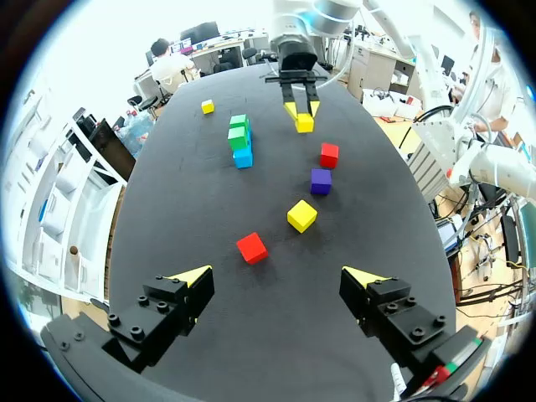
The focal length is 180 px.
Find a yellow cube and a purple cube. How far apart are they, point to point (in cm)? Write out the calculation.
Yellow cube: pixel (300, 217), depth ≈ 23.9 cm
Purple cube: pixel (321, 176), depth ≈ 26.9 cm
Offset in the image plane ≈ 7.3 cm
Depth offset = 26.9 − 23.9 = 3.0 cm
Straight-line distance = √(offset in the image plane² + depth offset²) = √(7.3² + 3.0²) = 7.9 cm
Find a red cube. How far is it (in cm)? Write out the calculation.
Location: (254, 251)
Edges: (242, 254), (262, 243)
Size in pixels = √((262 − 242)² + (254 − 243)²) = 23 px
Real size ≈ 3.0 cm
Distance = focal length × real size ÷ size in pixels = 180 × 3.0 ÷ 23 = 23.5 cm
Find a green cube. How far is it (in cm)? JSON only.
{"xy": [237, 137], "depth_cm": 28.5}
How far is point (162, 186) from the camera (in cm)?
32.4
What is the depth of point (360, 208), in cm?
26.9
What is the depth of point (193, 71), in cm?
148.7
